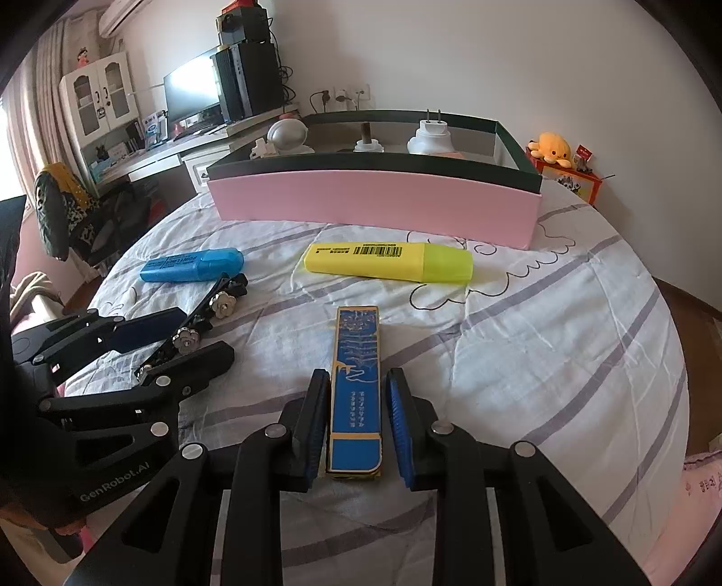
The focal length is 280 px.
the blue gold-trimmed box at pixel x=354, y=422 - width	0.018 m
